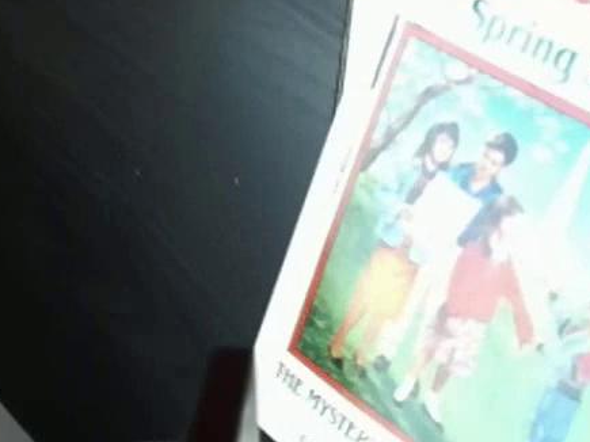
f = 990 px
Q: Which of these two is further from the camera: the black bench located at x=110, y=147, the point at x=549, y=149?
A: black bench located at x=110, y=147
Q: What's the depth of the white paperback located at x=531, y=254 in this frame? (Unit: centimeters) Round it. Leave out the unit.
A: 27
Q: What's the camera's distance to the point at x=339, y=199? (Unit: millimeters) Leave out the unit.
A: 318
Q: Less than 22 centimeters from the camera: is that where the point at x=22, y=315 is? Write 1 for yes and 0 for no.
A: 0
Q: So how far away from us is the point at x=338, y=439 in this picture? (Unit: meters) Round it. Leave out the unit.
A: 0.32
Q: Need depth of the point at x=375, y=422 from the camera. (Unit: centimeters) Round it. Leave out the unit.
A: 31
